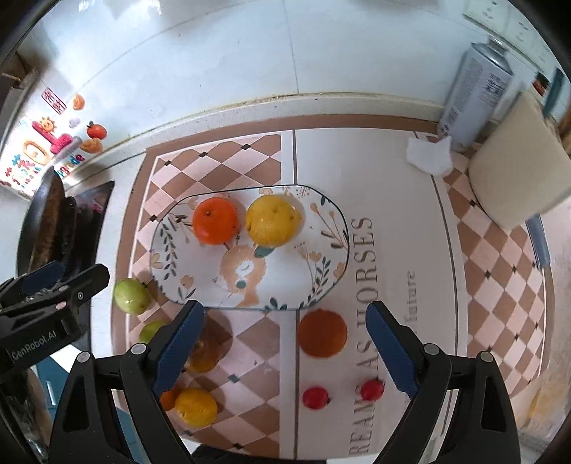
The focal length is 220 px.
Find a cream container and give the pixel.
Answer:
[518, 171]

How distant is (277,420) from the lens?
0.22 metres

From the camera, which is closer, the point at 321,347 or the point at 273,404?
the point at 321,347

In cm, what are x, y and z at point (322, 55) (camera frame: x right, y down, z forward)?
(5.6, -27.7, 23.5)

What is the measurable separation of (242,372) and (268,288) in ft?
0.39

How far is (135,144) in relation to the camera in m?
0.37

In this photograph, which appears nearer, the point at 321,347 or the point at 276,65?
the point at 321,347

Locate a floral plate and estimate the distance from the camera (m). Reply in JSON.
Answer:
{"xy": [321, 278], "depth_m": 0.252}

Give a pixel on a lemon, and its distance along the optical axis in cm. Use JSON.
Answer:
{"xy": [273, 220], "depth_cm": 23.1}

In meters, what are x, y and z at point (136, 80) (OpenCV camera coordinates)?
(-0.249, -0.273, 0.230)

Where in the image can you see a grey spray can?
(471,89)

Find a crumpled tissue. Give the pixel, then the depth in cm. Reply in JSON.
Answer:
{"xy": [430, 154], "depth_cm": 28.2}

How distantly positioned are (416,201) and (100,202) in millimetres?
637

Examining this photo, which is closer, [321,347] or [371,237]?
[321,347]

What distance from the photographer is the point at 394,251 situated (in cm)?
26.3

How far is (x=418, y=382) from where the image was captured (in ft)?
0.18

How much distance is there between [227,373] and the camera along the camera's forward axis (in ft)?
0.81

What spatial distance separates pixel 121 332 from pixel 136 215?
215 mm

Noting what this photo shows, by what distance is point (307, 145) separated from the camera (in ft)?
1.08

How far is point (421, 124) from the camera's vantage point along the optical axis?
31.7 centimetres

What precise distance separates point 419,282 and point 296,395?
215 mm

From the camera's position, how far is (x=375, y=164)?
303 mm
